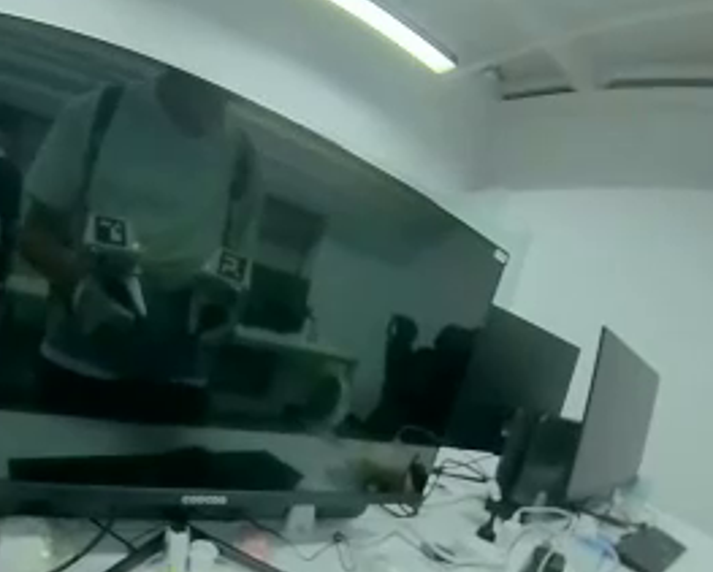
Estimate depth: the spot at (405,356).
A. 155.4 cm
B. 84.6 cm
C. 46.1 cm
C
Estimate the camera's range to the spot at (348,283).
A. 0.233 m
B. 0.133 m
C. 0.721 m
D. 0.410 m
D
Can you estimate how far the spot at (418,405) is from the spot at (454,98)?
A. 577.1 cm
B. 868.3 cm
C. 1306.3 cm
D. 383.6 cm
D
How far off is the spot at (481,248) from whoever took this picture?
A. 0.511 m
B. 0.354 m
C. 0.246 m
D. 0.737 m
A
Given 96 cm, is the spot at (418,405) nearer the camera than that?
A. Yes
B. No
A
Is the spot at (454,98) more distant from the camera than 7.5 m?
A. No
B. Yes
A
